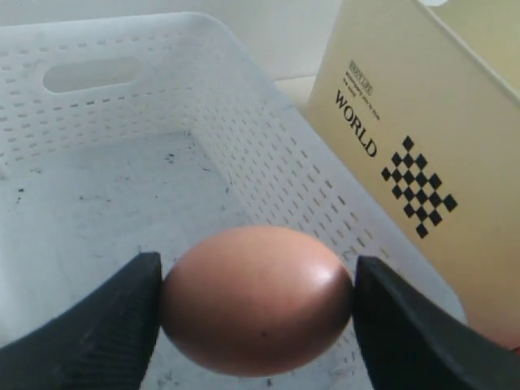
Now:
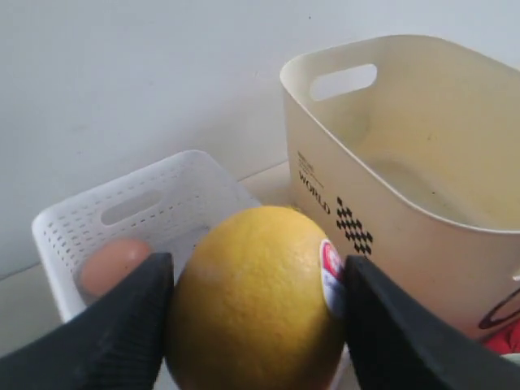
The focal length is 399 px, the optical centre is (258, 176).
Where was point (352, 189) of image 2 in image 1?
[452, 131]
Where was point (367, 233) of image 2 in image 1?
[448, 197]
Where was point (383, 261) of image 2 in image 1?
[461, 239]
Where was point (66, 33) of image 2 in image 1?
out of view
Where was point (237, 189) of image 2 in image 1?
[267, 90]
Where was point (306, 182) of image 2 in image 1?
[346, 107]
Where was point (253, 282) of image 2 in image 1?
moved
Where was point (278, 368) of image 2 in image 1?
moved
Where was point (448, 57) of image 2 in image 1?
out of view
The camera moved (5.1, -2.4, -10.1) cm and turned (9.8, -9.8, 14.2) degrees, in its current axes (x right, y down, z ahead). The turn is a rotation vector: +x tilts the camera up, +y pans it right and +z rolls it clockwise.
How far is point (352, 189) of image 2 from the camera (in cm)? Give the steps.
In image 1: (452, 131)
Lens distortion: small
With the camera's turn undone = (452, 131) rotated by (-9.8, 9.8, -14.2) degrees = (530, 139)
Parallax in x = 530 − 352 = 178 px
Pixels from centre = 530 − 258 = 272 px
Depth = (focal length × move right − pixels from centre × move ahead) / parallax = (399 × 5.1 − 272 × (-10.1)) / 178 = (2034.9 − (-2747.2)) / 178 = 4782.1 / 178 = 26.9 cm
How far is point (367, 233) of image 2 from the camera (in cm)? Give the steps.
In image 1: (448, 197)
Lens distortion: small
With the camera's turn undone = (448, 197) rotated by (-9.8, 9.8, -14.2) degrees = (551, 209)
Parallax in x = 551 − 367 = 184 px
Pixels from centre = 551 − 258 = 293 px
Depth = (focal length × move right − pixels from centre × move ahead) / parallax = (399 × 5.1 − 293 × (-10.1)) / 184 = (2034.9 − (-2959.3)) / 184 = 4994.2 / 184 = 27.1 cm
